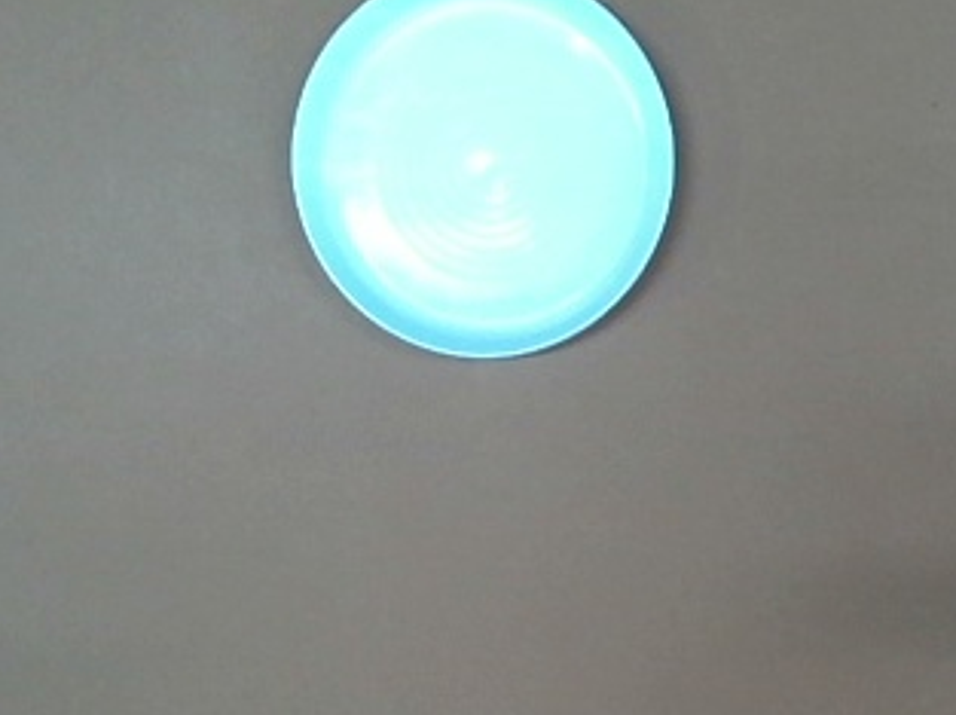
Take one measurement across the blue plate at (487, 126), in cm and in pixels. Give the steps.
True size ≈ 18.3 cm
Opposite edges: (294, 160), (673, 160)
Apparent size = 673 - 294 = 379 px
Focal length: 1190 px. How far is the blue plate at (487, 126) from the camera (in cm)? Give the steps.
Distance from the camera = focal length · true size / apparent size = 1190 · 18.3 / 379 = 57.5 cm
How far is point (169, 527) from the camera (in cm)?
61.9
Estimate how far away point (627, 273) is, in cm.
57.7
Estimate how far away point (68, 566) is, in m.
0.625
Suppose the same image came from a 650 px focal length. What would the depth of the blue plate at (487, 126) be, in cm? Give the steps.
Distance from the camera = focal length · true size / apparent size = 650 · 18.3 / 379 = 31.4 cm
